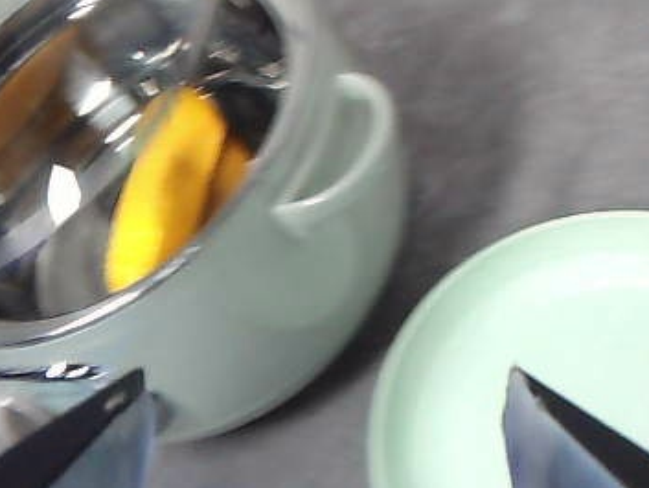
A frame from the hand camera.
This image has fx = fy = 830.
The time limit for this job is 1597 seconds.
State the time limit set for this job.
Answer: 1597 seconds
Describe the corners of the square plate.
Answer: The plate is round, so it has no corners.
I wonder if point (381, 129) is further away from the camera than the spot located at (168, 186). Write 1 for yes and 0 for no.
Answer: 0
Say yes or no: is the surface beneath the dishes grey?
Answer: Yes, the surface is grey.
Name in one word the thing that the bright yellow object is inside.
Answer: Pot
